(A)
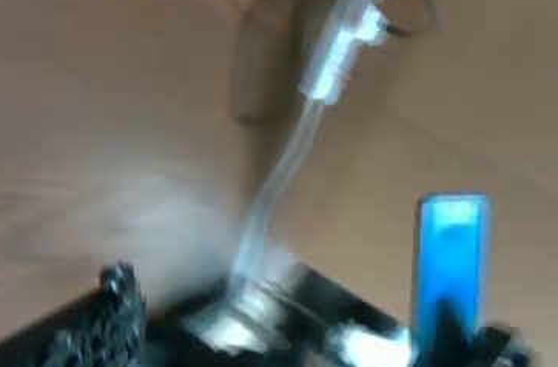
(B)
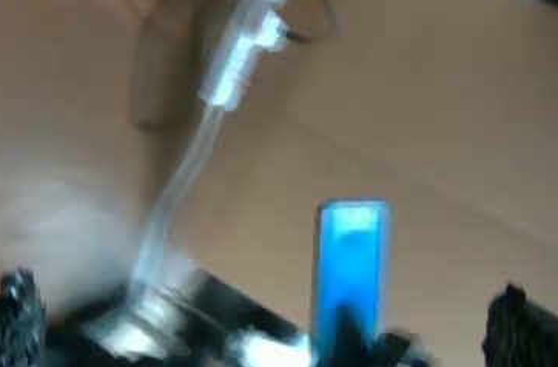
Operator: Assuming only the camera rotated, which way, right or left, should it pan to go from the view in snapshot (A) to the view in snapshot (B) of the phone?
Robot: Right.
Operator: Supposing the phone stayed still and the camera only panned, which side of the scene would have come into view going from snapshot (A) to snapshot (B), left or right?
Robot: Right.
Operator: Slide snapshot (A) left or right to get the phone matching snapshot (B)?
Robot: Left.
